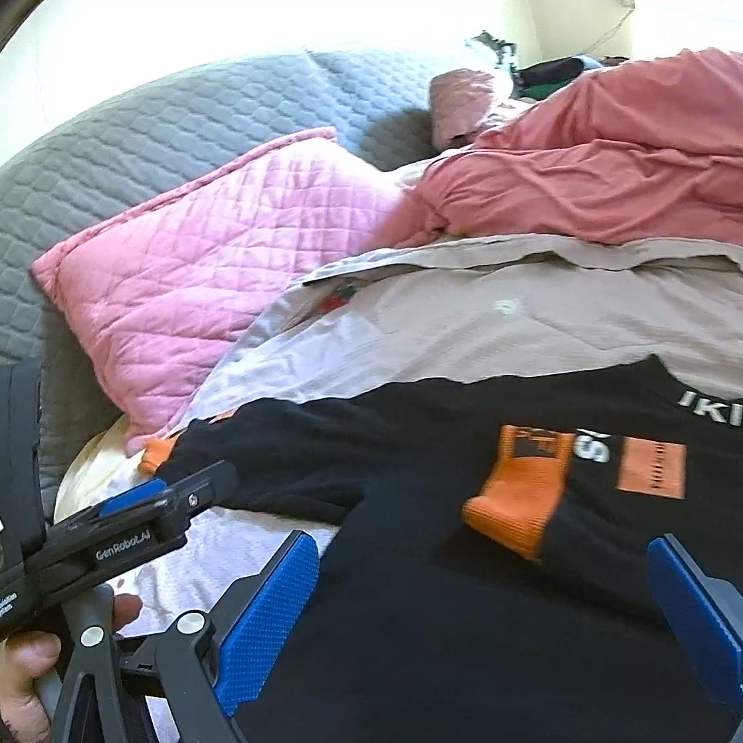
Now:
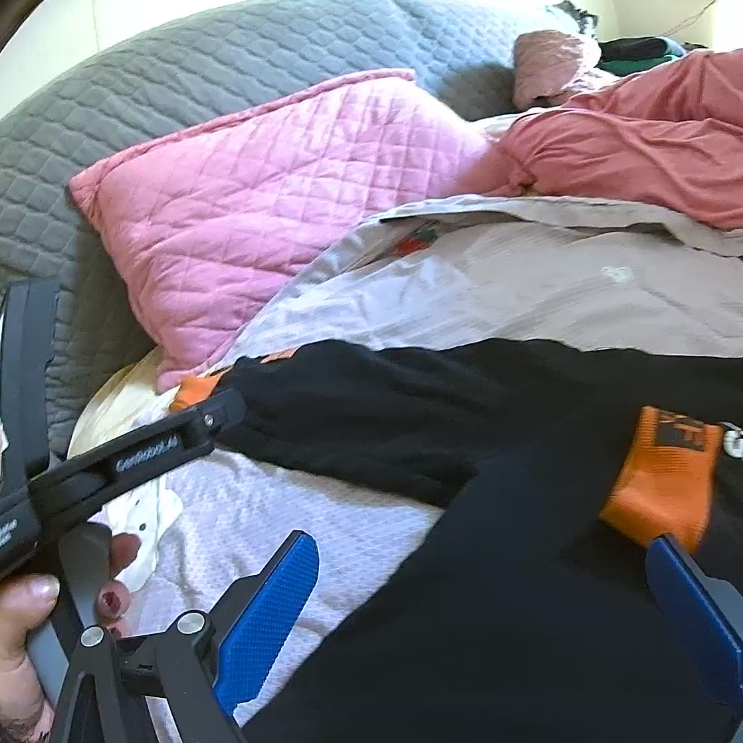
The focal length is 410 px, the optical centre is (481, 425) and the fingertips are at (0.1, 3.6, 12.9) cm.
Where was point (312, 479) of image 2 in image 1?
[250, 515]
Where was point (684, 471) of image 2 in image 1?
[537, 476]
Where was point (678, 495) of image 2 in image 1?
[528, 497]
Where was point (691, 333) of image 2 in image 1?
[569, 351]
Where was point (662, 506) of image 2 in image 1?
[510, 507]
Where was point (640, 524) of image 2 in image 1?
[492, 525]
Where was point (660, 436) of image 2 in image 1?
[517, 449]
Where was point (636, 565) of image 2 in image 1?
[498, 560]
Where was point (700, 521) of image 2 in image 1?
[543, 517]
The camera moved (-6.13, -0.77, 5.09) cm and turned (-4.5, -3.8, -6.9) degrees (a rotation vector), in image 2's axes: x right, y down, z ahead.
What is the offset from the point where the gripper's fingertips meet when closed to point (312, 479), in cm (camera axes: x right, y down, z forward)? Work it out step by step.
Match in image 1: (250, 515)
Lens distortion: too large to triangulate
Estimated depth ≈ 25.9 cm
Right of the camera ≈ -11.5 cm
Down from the camera ≈ 3.7 cm
Offset = (right, down, depth) - fingertips = (-11.5, 3.7, 25.9) - (0.1, 3.6, 12.9) = (-11.6, 0.1, 13.0) cm
If I closed now, would that point be between the fingertips? no
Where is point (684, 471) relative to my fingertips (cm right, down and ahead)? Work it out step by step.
Match in image 1: (537, 476)
Lens distortion: too large to triangulate
Estimated depth ≈ 20.1 cm
Right of the camera ≈ 11.0 cm
Down from the camera ≈ 2.5 cm
Offset = (right, down, depth) - fingertips = (11.0, 2.5, 20.1) - (0.1, 3.6, 12.9) = (10.9, -1.1, 7.2) cm
If I closed now, would that point be between the fingertips? no
